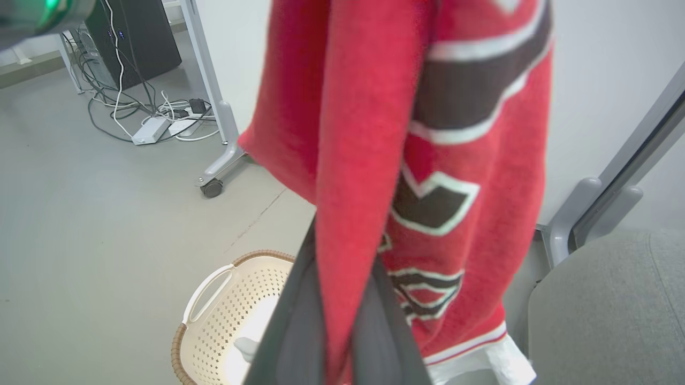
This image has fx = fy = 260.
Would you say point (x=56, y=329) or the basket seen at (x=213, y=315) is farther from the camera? Point (x=56, y=329) is the farther one.
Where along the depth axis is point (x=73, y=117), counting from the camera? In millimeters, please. The depth is 1241 millimeters.
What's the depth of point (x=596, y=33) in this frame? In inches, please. The depth is 15 inches.
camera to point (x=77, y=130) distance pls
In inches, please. Looks like 45 inches.
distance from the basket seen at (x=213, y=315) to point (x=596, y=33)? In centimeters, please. approx 78 centimeters
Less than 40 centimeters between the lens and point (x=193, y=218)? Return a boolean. False
